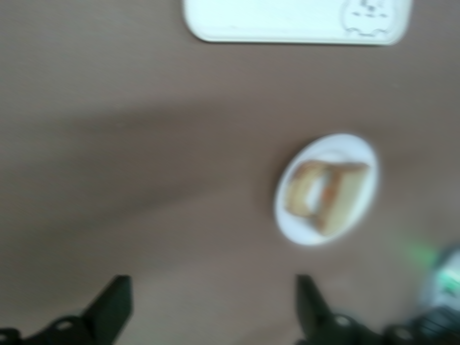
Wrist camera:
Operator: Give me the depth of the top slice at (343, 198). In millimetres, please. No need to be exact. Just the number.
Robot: 481
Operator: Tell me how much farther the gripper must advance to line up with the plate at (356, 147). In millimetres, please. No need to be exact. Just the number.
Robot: 352
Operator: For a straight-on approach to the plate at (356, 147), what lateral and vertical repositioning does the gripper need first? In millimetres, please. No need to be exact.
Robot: right: 236 / up: 83
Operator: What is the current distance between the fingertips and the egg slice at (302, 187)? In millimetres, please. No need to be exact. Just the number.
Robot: 346
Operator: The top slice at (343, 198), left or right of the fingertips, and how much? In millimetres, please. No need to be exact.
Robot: right: 202
